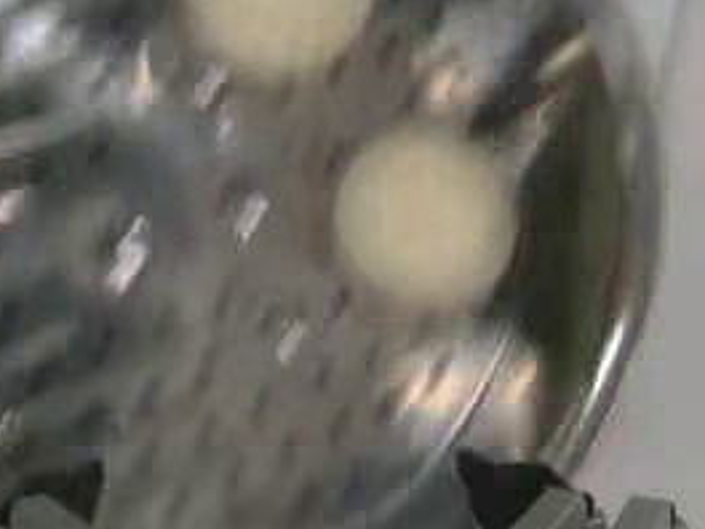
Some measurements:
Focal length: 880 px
- Could you estimate how far the surface at (118,1) is from the camera? No need to be exact.
- approx. 33 cm
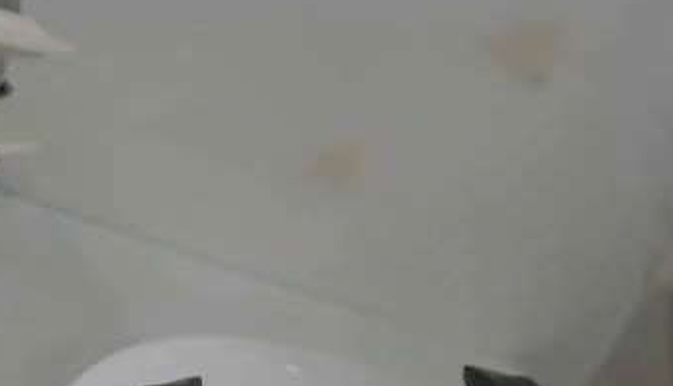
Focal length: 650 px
- Could you estimate how far the surface at (487,263) is from the camera? No need to be exact.
- approx. 73 cm
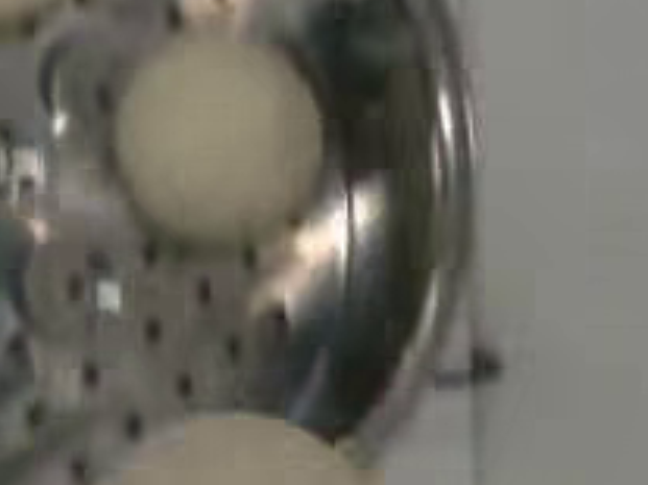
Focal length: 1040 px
- Could you estimate how far the surface at (461,423) is from the camera? No need to be exact.
- approx. 59 cm
